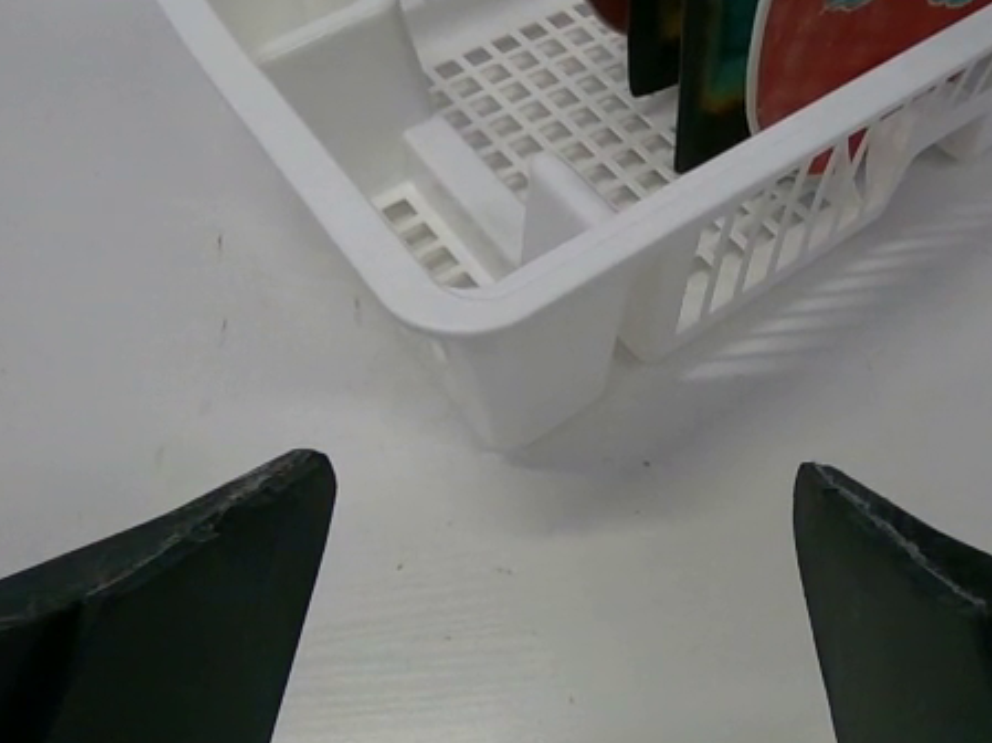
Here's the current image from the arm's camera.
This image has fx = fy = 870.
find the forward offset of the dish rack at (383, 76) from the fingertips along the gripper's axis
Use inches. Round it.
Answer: about 11 in
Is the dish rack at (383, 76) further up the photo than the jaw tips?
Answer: yes
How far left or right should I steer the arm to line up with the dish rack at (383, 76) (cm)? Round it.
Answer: left 9 cm
